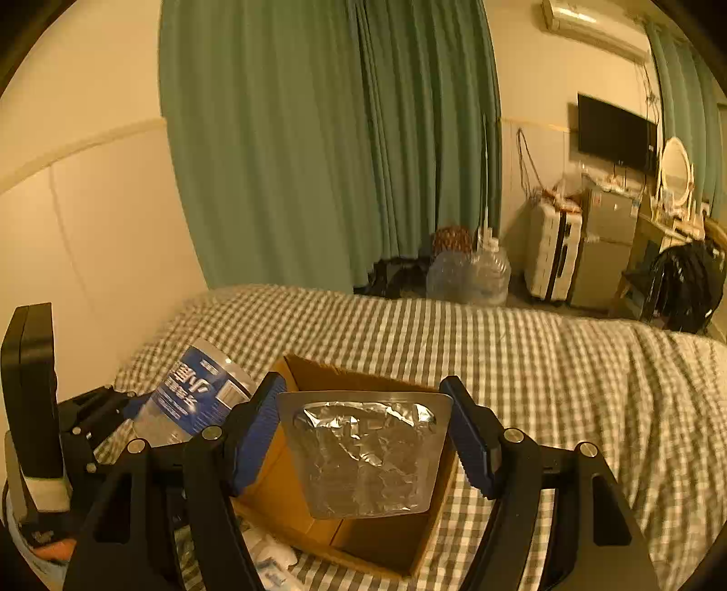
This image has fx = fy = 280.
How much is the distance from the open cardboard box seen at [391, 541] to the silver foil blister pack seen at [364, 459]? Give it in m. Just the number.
0.221

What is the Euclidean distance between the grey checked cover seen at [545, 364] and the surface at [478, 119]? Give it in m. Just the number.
1.916

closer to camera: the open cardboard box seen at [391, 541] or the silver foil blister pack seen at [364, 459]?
silver foil blister pack

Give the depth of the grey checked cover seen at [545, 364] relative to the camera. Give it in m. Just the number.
0.356

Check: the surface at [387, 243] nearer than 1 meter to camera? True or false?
false

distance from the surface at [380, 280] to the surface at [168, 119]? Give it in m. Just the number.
1.662

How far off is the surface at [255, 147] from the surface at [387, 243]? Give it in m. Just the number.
1.482

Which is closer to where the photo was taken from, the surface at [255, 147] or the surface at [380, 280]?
surface at [255, 147]

